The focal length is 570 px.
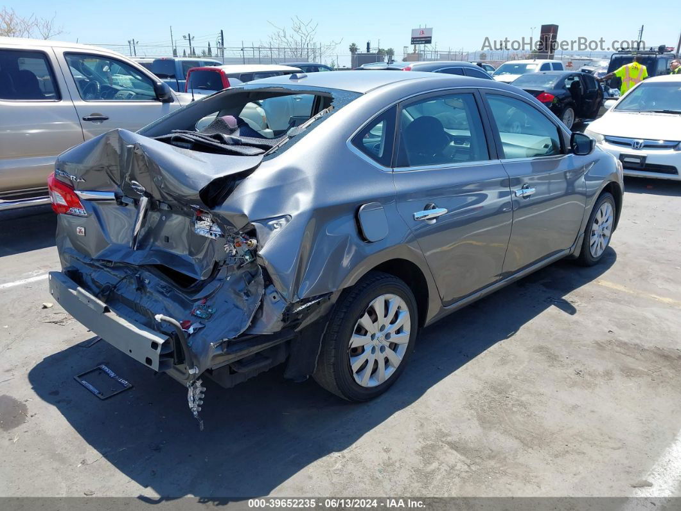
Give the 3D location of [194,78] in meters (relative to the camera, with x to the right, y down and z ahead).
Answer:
(-3.06, -3.71, 11.87)

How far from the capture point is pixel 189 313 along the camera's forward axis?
9.12 ft

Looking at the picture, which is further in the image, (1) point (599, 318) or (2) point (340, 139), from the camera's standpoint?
(1) point (599, 318)

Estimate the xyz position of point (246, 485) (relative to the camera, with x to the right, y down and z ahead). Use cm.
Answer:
(-45, 110, 271)

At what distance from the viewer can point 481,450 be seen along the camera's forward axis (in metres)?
3.00

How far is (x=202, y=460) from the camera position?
287 centimetres

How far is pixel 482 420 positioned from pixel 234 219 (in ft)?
5.99

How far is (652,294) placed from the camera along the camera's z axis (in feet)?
16.6

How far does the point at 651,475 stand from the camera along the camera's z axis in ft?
9.36

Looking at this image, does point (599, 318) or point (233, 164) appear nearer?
point (233, 164)

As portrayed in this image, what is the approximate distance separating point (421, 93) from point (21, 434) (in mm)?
2984

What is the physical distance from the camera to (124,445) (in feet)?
9.70

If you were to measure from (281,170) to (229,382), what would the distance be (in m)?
1.06

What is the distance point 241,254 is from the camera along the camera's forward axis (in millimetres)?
2627

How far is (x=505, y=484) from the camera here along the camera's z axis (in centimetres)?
276

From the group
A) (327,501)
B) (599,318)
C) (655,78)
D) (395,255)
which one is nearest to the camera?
(327,501)

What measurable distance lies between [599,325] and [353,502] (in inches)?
107

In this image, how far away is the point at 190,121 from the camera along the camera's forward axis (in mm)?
4019

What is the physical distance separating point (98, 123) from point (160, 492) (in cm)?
494

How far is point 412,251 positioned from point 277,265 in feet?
3.17

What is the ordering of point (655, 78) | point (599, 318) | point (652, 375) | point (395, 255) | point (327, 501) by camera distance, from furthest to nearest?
point (655, 78), point (599, 318), point (652, 375), point (395, 255), point (327, 501)

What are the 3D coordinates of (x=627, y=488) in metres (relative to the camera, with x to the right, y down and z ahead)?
(1.40, 1.14, 2.77)

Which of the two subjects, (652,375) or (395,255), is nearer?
(395,255)
